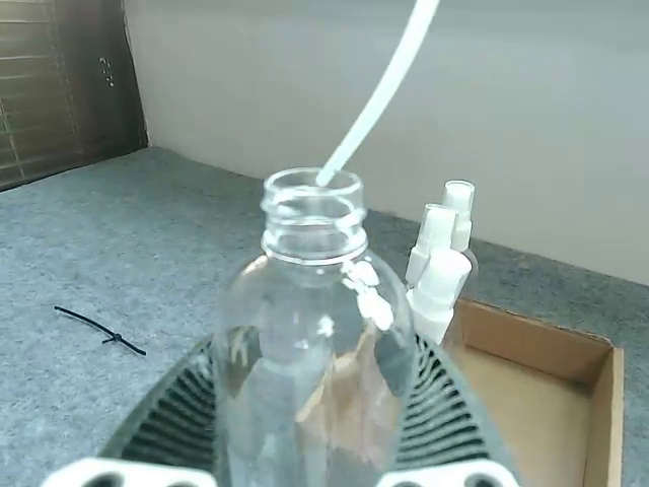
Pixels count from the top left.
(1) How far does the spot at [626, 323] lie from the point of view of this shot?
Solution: approx. 0.38 m
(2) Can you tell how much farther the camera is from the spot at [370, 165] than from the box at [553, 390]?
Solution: approx. 0.23 m
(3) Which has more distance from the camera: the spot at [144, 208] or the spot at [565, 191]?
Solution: the spot at [144, 208]
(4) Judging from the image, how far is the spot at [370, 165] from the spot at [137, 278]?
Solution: approx. 0.28 m
